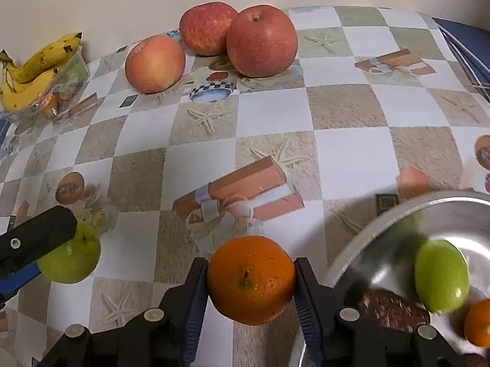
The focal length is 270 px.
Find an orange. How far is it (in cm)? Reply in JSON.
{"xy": [250, 269], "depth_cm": 10.2}
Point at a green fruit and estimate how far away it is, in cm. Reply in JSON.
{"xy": [441, 266], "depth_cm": 12.7}
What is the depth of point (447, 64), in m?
0.233
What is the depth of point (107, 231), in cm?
22.3
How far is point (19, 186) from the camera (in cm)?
28.6
